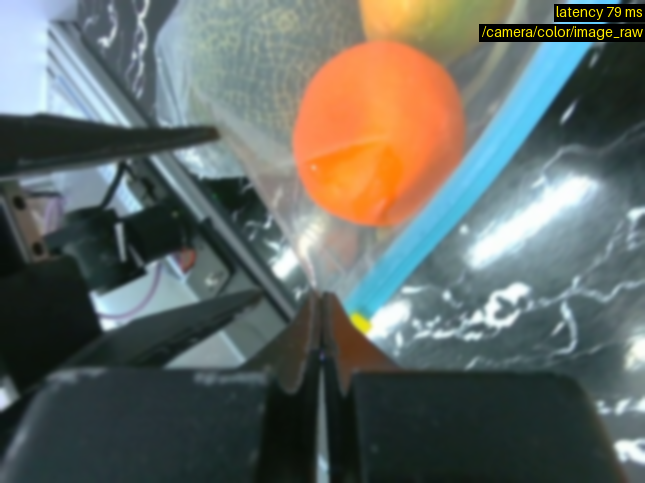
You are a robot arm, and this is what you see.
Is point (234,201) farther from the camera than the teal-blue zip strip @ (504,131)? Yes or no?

yes

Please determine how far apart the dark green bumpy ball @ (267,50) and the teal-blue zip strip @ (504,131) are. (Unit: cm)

11.4 cm

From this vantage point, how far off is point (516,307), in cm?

27.8 cm

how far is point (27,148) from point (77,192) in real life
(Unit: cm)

59.6 cm

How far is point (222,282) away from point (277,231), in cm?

12.6 cm

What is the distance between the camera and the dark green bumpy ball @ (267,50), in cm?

18.5 cm

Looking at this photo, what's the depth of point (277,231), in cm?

39.8 cm

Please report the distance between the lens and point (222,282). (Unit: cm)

47.8 cm

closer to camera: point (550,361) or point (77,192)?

point (550,361)

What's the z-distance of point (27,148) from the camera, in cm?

11.7 cm

